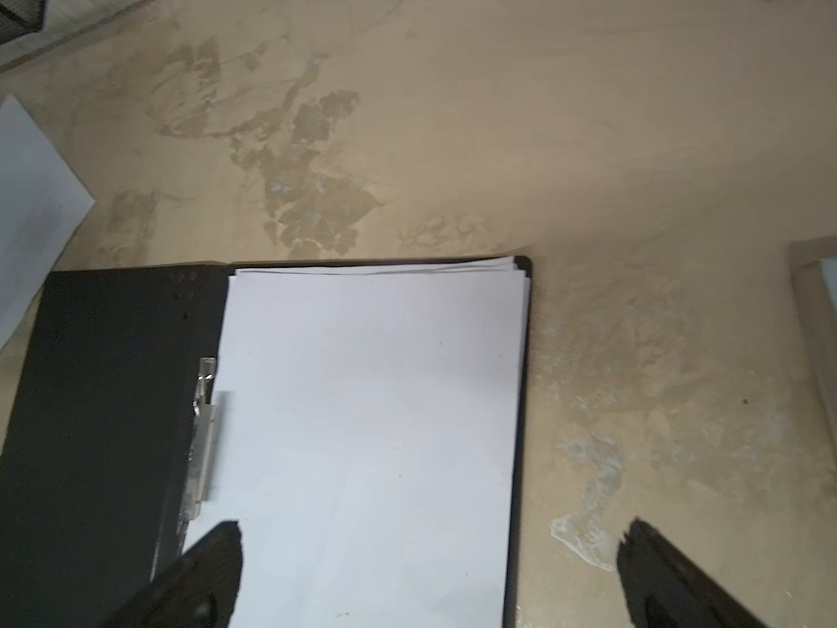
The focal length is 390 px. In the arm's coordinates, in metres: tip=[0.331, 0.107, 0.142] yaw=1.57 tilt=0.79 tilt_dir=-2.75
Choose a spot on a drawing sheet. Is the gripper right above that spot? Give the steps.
Drawing sheet: pixel (367, 391)
Spot straight below the gripper: (512, 487)
Offset right in the image ~ -0.088 m
Offset up in the image ~ 0.051 m
Image right, in the arm's axes = (cos(yaw), sin(yaw)) = (cos(1.57), sin(1.57)) = (0.001, 1.000)
Image up, in the arm's axes = (-sin(yaw), cos(yaw)) = (-1.000, 0.001)
Move = offset right * image right + offset up * image up = -0.088 * (0.001, 1.000) + 0.051 * (-1.000, 0.001) = (-0.051, -0.088) m
Goal = tip + move = (0.331, 0.107) + (-0.051, -0.088) = (0.280, 0.019) m
Length of the move = sqrt((-0.051)**2 + (-0.088)**2) = 0.102 m
Lined up (within 0.02 m)? 0.102 >= 0.02, so no
